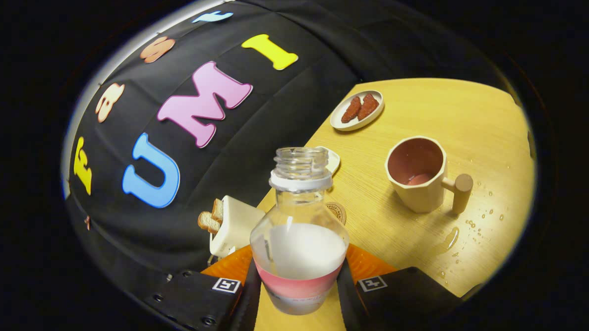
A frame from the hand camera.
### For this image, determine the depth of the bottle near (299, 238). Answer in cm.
~7.8cm

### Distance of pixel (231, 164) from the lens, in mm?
~619mm

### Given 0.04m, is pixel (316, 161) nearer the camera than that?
no

